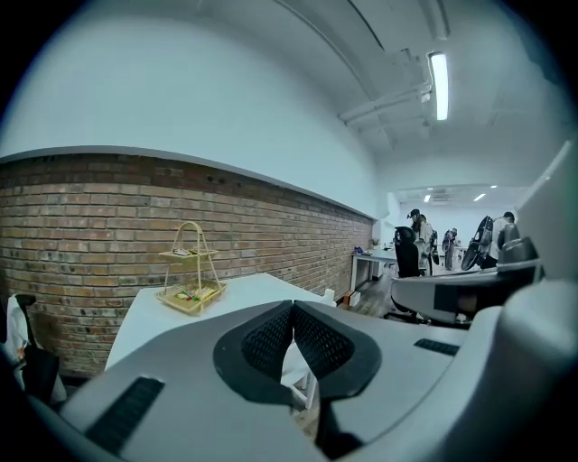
[request] Estimate the camera's range to the spot at pixel (359, 156).
[reply] The spot at pixel (359, 156) sits about 6.8 feet away.
[request] The spot at pixel (313, 294) is less than 1 foot from camera, true? Write 1 for yes and 0 for no.
[reply] 0
[request] How far is the spot at pixel (366, 179) from where the picture was taken?
[reply] Roughly 7.4 feet from the viewpoint.
[request] The spot at pixel (398, 143) — depth?
[reply] Approximately 7.8 feet.
